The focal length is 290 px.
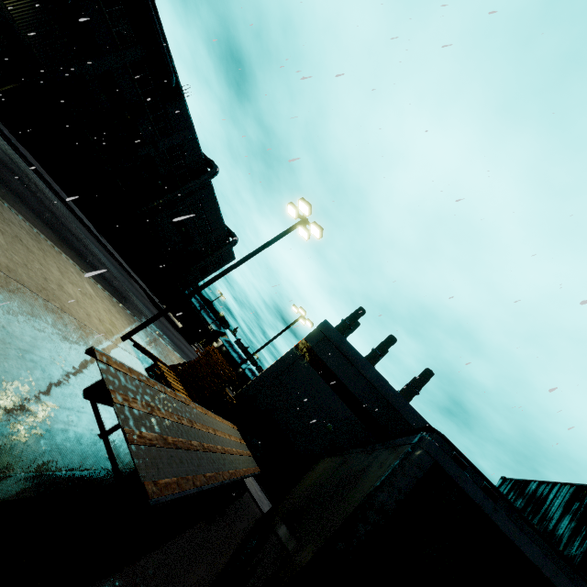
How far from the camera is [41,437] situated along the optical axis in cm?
433

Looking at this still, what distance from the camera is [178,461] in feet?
14.6

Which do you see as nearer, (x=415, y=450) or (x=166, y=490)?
(x=415, y=450)

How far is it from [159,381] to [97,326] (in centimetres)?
317

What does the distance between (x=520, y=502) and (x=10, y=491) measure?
39.3ft

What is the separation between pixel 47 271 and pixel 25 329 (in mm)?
4359

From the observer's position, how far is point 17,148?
21.0 meters

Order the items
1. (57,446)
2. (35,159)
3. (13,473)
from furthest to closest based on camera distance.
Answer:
(35,159), (57,446), (13,473)

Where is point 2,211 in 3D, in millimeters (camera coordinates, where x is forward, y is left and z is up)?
(9258, 9185, 2589)

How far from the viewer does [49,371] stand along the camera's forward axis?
18.5 ft

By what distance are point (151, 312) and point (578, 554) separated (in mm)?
32233

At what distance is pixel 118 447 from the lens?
20.0 feet

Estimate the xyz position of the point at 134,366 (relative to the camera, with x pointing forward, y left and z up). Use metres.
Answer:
(10.98, 5.95, -2.73)

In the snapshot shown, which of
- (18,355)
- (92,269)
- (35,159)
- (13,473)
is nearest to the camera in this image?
(13,473)

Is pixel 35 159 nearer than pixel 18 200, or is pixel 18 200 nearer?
pixel 18 200

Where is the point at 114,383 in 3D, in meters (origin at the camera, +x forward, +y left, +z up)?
(3.94, 2.41, -1.21)

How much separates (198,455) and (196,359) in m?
9.09

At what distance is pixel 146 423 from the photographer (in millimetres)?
4172

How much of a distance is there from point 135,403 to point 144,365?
9184mm

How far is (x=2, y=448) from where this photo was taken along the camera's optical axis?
3.61 m

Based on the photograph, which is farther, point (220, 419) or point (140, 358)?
point (140, 358)

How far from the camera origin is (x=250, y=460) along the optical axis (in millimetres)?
11164

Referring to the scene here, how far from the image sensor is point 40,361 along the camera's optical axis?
18.5ft
